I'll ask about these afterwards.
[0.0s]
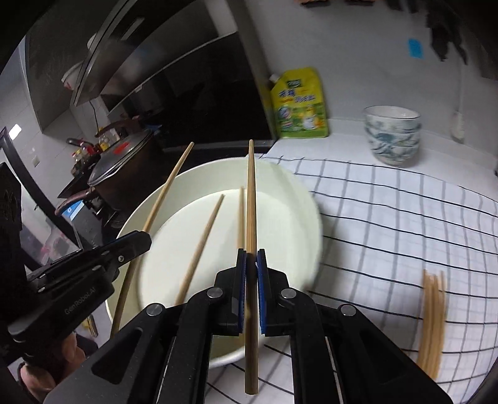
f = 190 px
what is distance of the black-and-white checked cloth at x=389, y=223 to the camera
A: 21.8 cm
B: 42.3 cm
A
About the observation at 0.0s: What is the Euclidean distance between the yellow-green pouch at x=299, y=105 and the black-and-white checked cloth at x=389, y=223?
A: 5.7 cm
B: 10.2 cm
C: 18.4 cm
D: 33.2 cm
D
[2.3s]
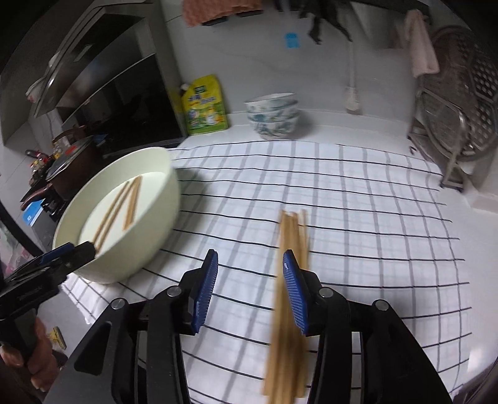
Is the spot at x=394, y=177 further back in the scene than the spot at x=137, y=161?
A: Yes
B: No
B
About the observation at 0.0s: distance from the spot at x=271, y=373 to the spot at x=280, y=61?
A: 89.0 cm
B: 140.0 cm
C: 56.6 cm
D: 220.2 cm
C
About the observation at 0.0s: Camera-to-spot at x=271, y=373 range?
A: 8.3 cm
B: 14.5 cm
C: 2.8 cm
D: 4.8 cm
B
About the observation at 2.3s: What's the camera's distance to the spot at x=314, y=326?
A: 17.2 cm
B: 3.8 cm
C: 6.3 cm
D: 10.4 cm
C
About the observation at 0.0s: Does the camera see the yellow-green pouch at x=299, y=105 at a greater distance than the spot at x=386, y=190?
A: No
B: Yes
B
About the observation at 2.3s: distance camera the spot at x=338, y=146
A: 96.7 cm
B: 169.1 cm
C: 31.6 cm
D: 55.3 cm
C
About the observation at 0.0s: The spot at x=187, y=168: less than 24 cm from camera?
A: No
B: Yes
A
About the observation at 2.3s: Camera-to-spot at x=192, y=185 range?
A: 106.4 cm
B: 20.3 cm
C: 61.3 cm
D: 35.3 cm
D
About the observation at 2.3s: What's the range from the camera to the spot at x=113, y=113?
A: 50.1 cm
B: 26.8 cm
A
